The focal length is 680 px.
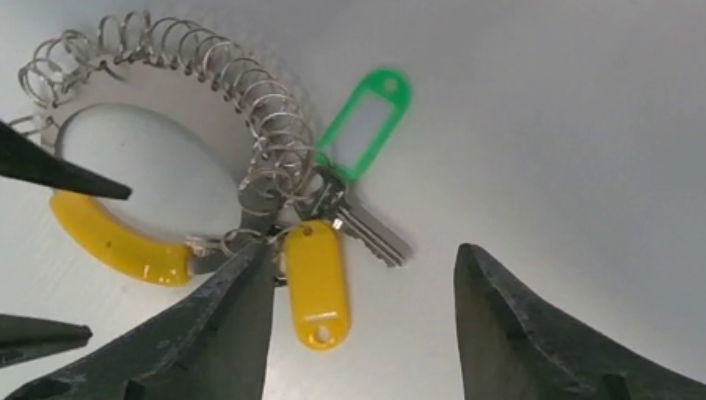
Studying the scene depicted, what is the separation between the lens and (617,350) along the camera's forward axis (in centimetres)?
8.9

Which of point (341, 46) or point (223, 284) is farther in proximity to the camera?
point (341, 46)

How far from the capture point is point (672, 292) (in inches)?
8.46

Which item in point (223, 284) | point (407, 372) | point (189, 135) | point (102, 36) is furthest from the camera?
point (102, 36)

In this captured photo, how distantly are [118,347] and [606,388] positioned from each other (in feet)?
0.201

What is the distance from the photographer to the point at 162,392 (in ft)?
0.239

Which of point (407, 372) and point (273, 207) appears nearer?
point (407, 372)

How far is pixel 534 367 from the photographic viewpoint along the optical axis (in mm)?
82

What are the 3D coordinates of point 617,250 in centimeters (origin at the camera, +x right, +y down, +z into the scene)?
(8.8, 1.7, 22.2)

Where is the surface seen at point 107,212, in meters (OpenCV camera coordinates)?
(-0.108, 0.005, 0.299)

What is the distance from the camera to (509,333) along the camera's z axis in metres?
0.094

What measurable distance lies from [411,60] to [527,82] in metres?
0.045

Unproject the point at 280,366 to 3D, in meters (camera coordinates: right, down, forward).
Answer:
(-0.028, 0.063, 0.260)

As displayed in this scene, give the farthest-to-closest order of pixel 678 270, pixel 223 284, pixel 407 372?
pixel 407 372, pixel 678 270, pixel 223 284

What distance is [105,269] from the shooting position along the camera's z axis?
30.5 cm

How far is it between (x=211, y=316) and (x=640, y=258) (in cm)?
16.6

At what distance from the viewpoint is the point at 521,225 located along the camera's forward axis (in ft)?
0.771

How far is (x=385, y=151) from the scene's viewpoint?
257 millimetres

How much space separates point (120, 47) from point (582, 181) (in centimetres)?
21.2

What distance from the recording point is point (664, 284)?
21.6 centimetres

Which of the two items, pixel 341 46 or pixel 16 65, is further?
pixel 16 65

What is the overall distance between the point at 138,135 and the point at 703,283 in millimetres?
231

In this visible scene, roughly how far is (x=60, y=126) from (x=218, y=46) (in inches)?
3.51
